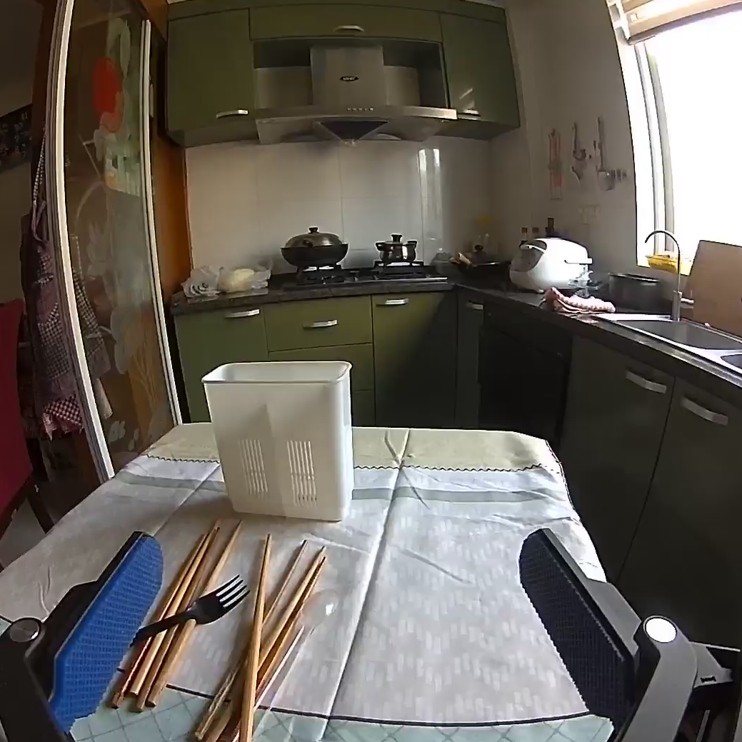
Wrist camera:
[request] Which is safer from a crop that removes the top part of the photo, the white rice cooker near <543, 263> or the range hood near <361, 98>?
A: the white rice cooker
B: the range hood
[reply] A
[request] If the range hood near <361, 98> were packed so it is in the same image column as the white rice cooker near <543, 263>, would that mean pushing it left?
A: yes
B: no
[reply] B
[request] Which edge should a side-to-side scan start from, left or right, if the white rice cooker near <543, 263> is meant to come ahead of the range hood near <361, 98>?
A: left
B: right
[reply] B
